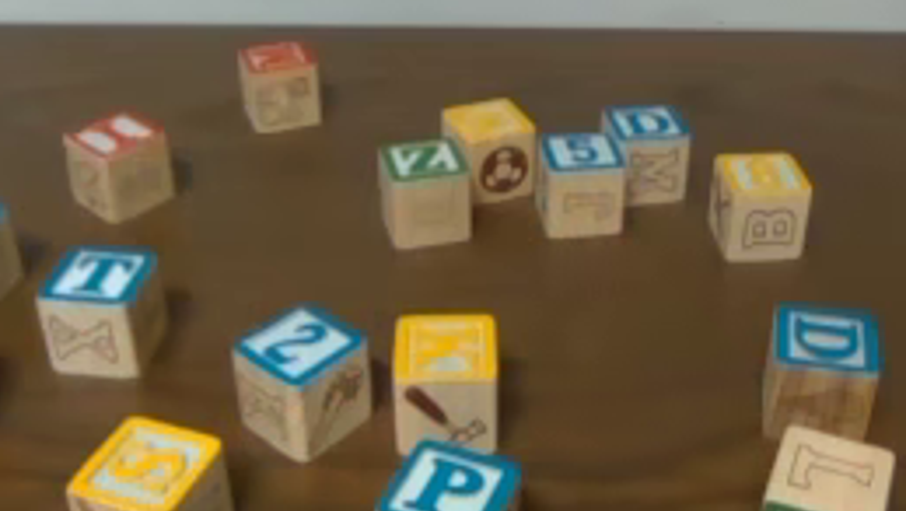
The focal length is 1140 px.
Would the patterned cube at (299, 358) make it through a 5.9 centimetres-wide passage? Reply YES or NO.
YES

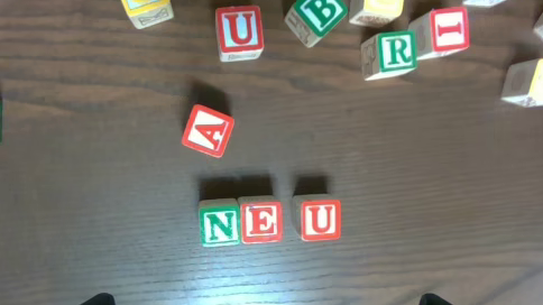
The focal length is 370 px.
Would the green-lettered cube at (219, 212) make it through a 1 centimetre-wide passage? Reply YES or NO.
NO

